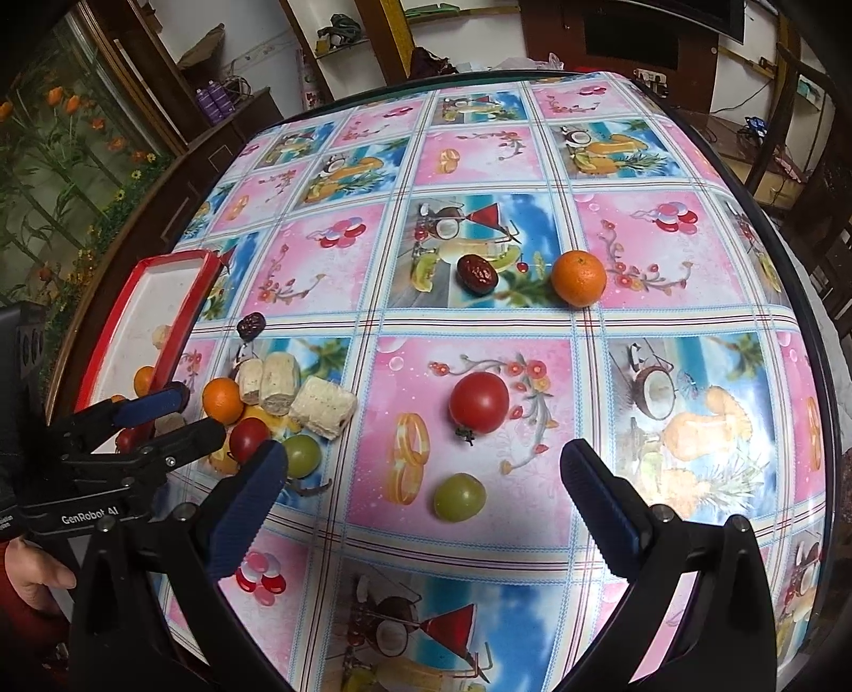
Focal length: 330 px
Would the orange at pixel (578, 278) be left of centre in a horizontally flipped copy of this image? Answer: Yes.
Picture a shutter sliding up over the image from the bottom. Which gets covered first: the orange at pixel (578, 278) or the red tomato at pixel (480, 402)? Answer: The red tomato.
